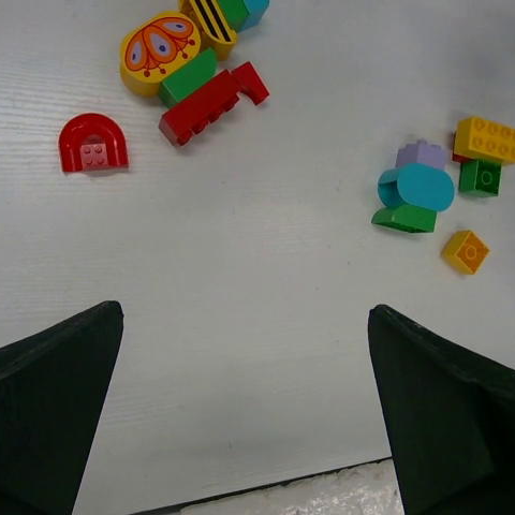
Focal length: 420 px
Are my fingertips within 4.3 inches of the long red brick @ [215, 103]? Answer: no
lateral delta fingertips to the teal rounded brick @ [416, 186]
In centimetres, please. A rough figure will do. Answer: 15 centimetres right
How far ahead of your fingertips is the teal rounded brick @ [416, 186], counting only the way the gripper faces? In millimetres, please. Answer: 208 millimetres
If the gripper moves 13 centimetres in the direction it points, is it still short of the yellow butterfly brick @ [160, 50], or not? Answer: yes
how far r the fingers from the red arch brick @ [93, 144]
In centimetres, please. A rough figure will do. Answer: 22 centimetres
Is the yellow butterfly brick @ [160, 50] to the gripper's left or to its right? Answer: left
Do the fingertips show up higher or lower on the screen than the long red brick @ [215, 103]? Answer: lower
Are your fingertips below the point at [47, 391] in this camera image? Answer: no
